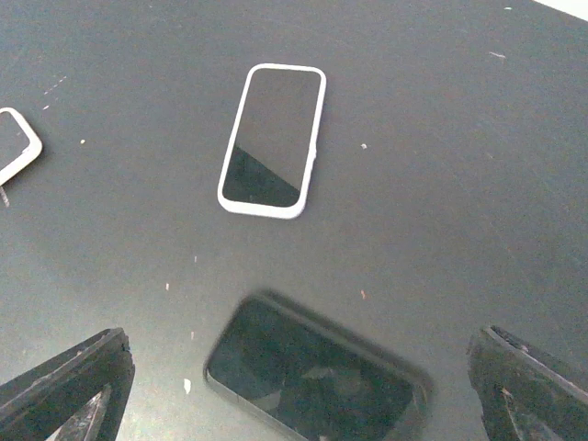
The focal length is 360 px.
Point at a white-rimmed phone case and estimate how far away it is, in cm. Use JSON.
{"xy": [231, 206], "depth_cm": 30.7}
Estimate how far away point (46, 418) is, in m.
0.06
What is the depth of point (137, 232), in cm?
31.8
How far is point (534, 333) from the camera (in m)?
0.25
